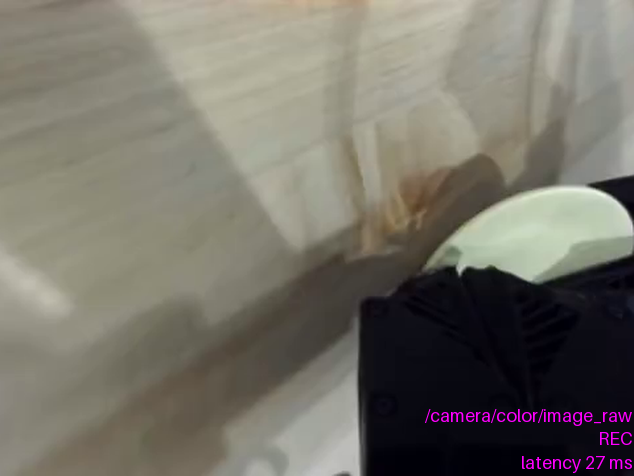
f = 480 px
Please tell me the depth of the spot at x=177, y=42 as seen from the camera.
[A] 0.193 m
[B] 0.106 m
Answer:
B
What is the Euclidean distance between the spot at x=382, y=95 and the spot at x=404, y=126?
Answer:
0.019 m
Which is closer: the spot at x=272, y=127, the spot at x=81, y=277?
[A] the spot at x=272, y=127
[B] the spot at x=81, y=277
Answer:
B
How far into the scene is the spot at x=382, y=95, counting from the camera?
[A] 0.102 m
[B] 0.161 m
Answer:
B
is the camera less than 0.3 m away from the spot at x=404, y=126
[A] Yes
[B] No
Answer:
A
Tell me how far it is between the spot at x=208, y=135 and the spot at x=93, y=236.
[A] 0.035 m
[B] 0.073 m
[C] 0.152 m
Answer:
A
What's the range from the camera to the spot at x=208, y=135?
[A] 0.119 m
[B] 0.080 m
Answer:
A
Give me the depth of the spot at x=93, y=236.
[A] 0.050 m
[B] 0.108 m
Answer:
B
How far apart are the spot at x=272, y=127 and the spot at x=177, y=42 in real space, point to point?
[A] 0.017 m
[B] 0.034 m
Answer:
B
